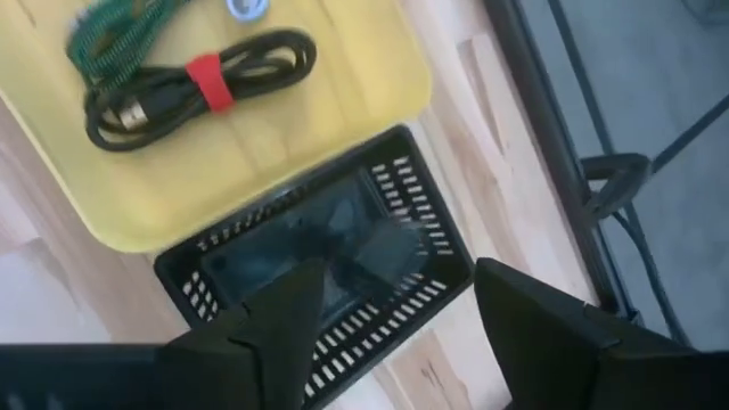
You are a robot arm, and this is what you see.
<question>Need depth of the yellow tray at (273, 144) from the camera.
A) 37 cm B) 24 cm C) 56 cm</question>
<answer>B</answer>
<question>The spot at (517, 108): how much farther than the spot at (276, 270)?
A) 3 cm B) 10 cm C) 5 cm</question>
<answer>B</answer>
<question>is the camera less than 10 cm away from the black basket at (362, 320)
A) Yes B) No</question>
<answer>B</answer>
